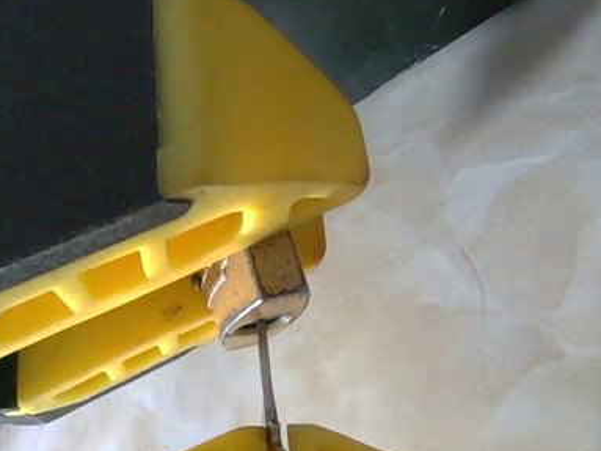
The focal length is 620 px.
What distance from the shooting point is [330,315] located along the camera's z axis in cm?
13.7

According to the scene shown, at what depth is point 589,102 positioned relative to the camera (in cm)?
10.6

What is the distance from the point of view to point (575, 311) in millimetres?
94

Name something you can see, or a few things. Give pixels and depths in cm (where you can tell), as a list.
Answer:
- padlock (261, 286): 8.5 cm
- key (267, 384)

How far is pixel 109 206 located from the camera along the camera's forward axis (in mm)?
60

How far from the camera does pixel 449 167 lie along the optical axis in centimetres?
12.5

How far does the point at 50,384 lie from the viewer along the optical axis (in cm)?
10.3

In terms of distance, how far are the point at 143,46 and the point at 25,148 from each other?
17mm

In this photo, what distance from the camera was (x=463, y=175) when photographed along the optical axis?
122mm

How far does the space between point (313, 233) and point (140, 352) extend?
0.125 ft

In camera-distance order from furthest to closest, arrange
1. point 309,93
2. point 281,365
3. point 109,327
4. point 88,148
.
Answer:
point 281,365
point 109,327
point 309,93
point 88,148

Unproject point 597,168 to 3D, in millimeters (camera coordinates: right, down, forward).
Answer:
(47, -9, 100)

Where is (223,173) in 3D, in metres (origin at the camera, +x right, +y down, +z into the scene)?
(-0.008, -0.006, 0.066)

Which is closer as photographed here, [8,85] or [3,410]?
[8,85]

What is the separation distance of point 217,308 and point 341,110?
0.035 m

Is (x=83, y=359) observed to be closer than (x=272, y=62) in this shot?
No

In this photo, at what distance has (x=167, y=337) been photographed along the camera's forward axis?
0.108m
